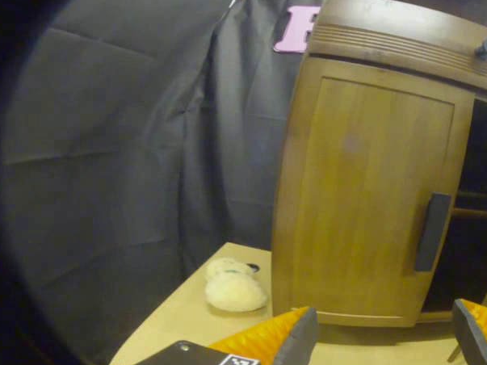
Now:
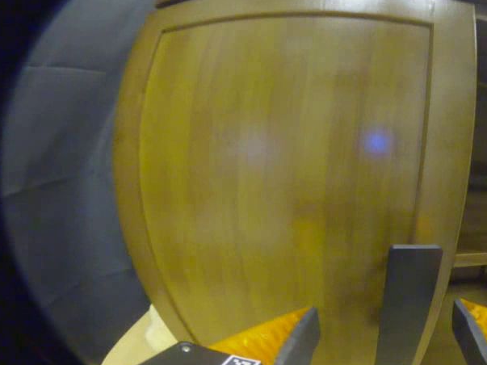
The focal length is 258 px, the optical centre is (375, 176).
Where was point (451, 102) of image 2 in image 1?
[458, 136]
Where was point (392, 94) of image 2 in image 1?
[437, 131]
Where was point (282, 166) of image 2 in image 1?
[395, 152]
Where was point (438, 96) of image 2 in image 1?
[453, 133]
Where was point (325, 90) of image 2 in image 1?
[415, 126]
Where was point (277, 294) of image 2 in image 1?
[375, 210]
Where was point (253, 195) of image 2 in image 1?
[380, 162]
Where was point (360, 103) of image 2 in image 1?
[426, 133]
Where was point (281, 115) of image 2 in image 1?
[398, 133]
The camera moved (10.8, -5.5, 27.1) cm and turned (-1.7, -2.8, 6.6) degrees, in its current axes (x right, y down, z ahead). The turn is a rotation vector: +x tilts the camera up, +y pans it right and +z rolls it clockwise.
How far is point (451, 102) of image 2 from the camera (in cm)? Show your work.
Same point in image 1: (458, 136)
Lens distortion: too large to triangulate
Depth by eye ≈ 16.3 cm
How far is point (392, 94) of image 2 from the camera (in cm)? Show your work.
Same point in image 1: (437, 131)
Lens distortion: too large to triangulate
Depth by eye ≈ 15.9 cm
